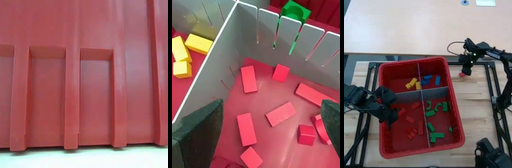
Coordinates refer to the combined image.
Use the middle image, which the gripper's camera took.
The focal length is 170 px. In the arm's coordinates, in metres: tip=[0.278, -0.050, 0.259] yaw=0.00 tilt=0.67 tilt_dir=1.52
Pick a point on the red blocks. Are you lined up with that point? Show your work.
Red blocks: at (281, 113)
Where the gripper would land if lowered straight down: (257, 124)
Offset right in the image ≈ 0.050 m
Offset up in the image ≈ 0.023 m
Image right, in the arm's axes = (cos(yaw), sin(yaw)) = (cos(0.00), sin(0.00)) = (1.000, 0.000)
Image up, in the arm's axes = (-sin(yaw), cos(yaw)) = (0.000, 1.000)
Move = offset right · image right + offset up · image up = 0.050 · (1.000, 0.000) + 0.023 · (0.000, 1.000) = (0.050, 0.023) m
Goal = tip + move = (0.278, -0.050) + (0.050, 0.023) = (0.328, -0.027) m
Distance to move = √(0.050² + 0.023²) = 0.055 m
Lined up (within 0.02 m)? 0.055 ≥ 0.02, so no
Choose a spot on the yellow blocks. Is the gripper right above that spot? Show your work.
Yellow blocks: at (198, 43)
Where the gripper would land if lowered straight down: (257, 124)
Offset right in the image ≈ -0.140 m
Offset up in the image ≈ 0.183 m
Image right, in the arm's axes = (cos(yaw), sin(yaw)) = (cos(0.00), sin(0.00)) = (1.000, 0.000)
Image up, in the arm's axes = (-sin(yaw), cos(yaw)) = (0.000, 1.000)
Move = offset right · image right + offset up · image up = -0.140 · (1.000, 0.000) + 0.183 · (0.000, 1.000) = (-0.140, 0.183) m
Goal = tip + move = (0.278, -0.050) + (-0.140, 0.183) = (0.138, 0.133) m
Distance to move = √((-0.140)² + 0.183²) = 0.230 m
Lined up (within 0.02 m)? 0.230 ≥ 0.02, so no
